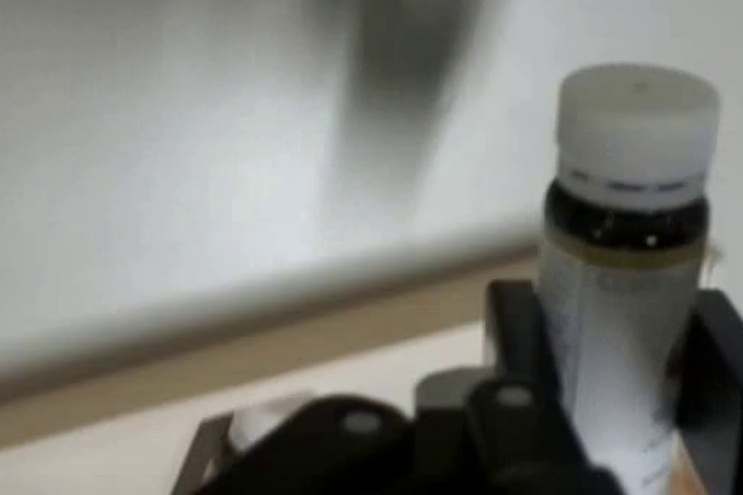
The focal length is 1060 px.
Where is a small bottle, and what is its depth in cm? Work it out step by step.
Pixel: (637, 112)
Endpoints: (537, 286), (693, 301)
Size in the image = √((693 - 537)² + (301 - 286)²) = 157 px
True size ≈ 2.3 cm
Depth = focal length · true size / size in the image = 1060 · 2.3 / 157 = 15.5 cm
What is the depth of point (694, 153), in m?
0.15
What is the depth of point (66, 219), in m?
0.24
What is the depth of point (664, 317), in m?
0.15
